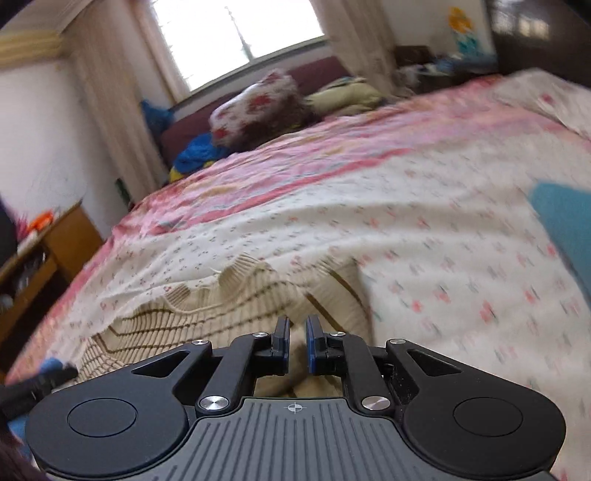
Depth-wise, of the spot at (324, 81) and the spot at (120, 254), the nearer is the spot at (120, 254).
Along the camera's viewing axis, the spot at (374, 29) is 1360 mm out.
Of the two, the spot at (408, 110) and the spot at (132, 129), the one nearest the camera is the spot at (408, 110).
A straight line from the spot at (132, 129) to the spot at (408, 110) would be 2036 mm long.
Relative to the camera, the spot at (463, 403) sits at a depth of 52 mm.
The spot at (141, 249) appears at a camera distance of 509 mm.
